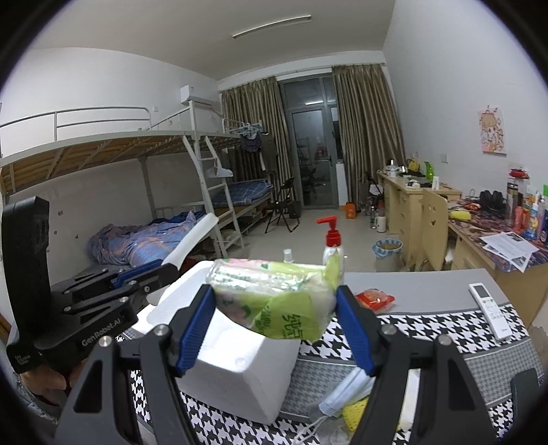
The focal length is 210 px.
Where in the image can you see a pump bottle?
(332, 245)

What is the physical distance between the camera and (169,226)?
66.01 inches

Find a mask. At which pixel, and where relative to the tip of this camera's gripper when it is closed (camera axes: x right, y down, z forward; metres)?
(341, 397), offset (0.081, 0.164, 0.058)

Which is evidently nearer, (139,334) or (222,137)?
(139,334)

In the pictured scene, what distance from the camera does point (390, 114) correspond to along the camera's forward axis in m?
2.800

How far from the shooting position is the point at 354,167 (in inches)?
133.07

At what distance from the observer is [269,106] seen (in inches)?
135.71

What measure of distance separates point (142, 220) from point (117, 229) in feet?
1.947

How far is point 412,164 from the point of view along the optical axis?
90.81 inches

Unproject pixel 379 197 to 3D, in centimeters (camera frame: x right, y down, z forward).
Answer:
(153.4, -52.3, 277.7)

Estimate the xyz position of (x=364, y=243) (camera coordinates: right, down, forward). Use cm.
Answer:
(107.3, 12.1, 233.3)

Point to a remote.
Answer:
(488, 309)

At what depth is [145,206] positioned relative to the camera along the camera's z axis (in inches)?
91.48

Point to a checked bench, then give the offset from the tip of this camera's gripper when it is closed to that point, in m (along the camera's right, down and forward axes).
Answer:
(427, 326), offset (0.294, 0.143, 0.165)

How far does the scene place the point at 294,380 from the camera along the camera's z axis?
0.878 ft

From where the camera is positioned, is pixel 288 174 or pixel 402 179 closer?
pixel 402 179

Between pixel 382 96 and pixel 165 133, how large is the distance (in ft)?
11.288

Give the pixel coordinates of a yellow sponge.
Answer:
(354, 416)

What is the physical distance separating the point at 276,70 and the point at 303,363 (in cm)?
443.4

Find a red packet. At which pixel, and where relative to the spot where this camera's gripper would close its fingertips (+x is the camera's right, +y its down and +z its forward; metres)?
(375, 300), offset (0.205, 0.101, 0.248)

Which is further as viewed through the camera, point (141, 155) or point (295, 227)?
point (295, 227)

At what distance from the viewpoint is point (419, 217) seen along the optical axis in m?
1.471

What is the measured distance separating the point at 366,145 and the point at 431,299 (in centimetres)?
353.4
